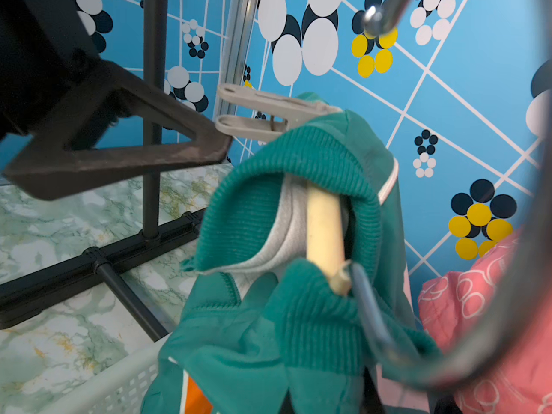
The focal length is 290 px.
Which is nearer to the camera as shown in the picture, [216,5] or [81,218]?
[81,218]

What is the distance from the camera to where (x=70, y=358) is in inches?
15.27

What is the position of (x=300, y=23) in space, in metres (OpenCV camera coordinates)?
(0.055, -0.351, 0.601)

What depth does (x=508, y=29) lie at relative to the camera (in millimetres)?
338

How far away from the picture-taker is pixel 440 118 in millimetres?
419

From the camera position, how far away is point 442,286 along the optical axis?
0.924ft

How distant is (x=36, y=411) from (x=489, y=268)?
0.48 metres

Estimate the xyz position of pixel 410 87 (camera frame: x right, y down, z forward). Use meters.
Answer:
(0.222, -0.182, 0.449)

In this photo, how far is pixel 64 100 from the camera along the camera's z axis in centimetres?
14.2

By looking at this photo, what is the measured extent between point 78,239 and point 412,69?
600 millimetres

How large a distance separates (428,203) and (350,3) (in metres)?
0.36

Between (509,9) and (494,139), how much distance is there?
0.15 meters

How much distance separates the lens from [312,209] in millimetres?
93

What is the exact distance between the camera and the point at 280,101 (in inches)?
5.11

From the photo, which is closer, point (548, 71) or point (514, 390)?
point (514, 390)

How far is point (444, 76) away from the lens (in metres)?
0.41

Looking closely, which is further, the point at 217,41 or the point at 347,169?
the point at 217,41
